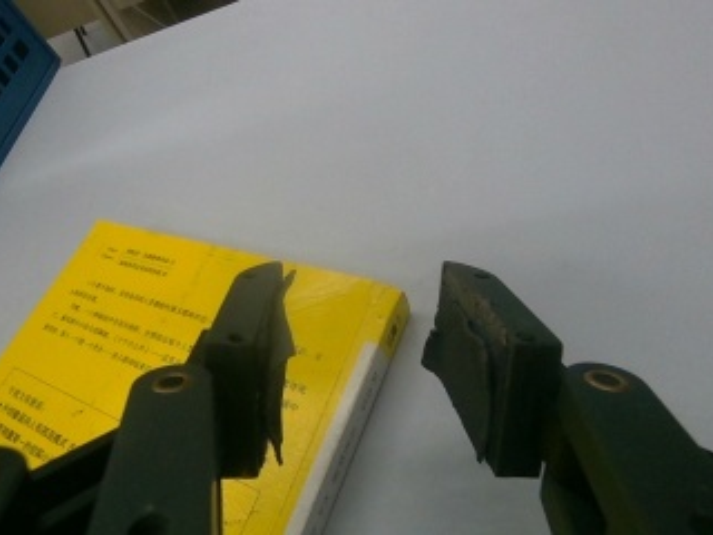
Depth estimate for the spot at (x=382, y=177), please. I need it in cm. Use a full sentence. Relative to the camera, the spot at (x=382, y=177) sits at a depth of 20.6 centimetres.
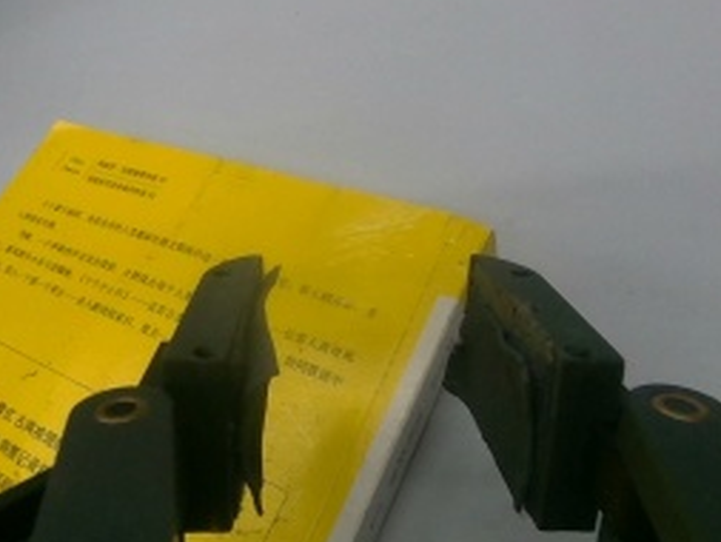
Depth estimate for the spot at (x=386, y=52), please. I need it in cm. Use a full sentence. Relative to the camera, the spot at (x=386, y=52) sits at a depth of 20.6 centimetres.
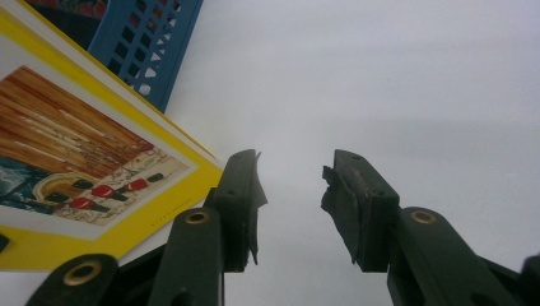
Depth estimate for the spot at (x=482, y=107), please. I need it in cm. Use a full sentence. Relative to the camera, the spot at (x=482, y=107) sits at a depth of 18.2 centimetres.
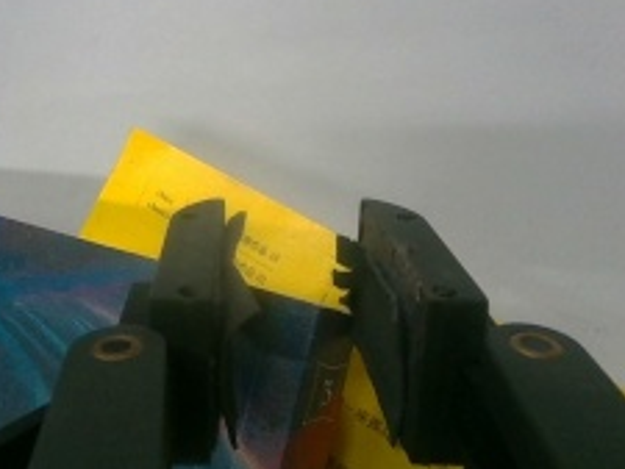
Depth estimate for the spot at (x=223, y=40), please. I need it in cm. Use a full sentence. Relative to the camera, the spot at (x=223, y=40) sits at a depth of 17.6 centimetres.
